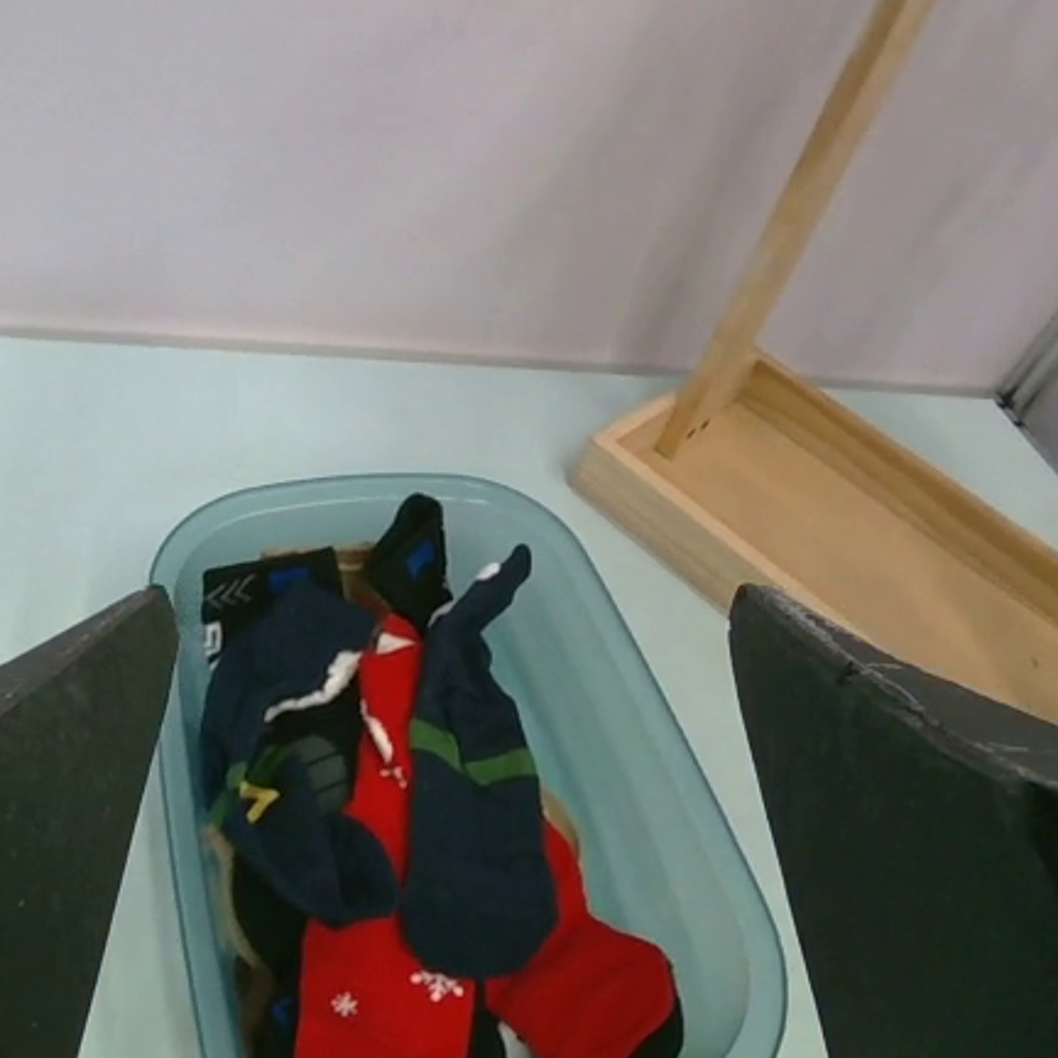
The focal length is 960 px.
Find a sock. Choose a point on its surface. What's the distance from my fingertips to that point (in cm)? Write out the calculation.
Where the fingertips would meet: at (449, 609), depth ≈ 14.9 cm
Sock: at (478, 902), depth ≈ 43.3 cm
Forward = object depth - fingertip depth = 43.3 - 14.9 = 28.4 cm
Right of the fingertips ≈ 1.0 cm
Down from the fingertips ≈ 16.7 cm
Total distance = √(forward² + right² + down²) = √(28.4² + 1.0² + 16.7²) = 33.0 cm
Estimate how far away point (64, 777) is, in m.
0.108
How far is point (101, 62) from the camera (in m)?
0.602
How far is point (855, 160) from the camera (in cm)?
76.3
